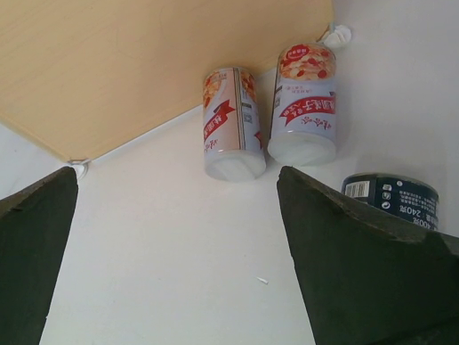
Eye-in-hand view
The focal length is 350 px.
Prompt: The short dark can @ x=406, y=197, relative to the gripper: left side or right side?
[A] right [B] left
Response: [A]

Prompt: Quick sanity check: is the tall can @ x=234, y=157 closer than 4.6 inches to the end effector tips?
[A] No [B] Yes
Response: [A]

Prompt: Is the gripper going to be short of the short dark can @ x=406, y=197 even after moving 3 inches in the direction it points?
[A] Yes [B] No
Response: [B]

